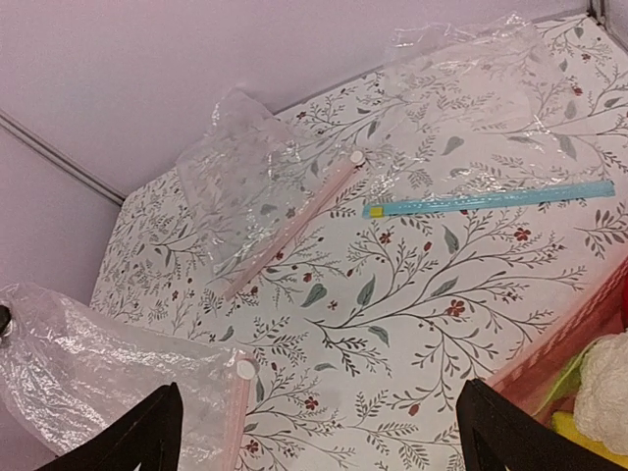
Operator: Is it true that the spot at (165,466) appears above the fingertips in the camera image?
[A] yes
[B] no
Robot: [B]
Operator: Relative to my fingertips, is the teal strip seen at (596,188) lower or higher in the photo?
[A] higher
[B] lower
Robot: [A]
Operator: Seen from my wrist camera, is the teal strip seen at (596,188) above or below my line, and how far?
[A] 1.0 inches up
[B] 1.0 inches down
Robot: [A]
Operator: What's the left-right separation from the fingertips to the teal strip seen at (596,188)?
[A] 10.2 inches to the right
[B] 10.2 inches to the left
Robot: [A]
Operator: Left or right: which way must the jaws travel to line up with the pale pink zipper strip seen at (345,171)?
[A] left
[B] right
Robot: [B]
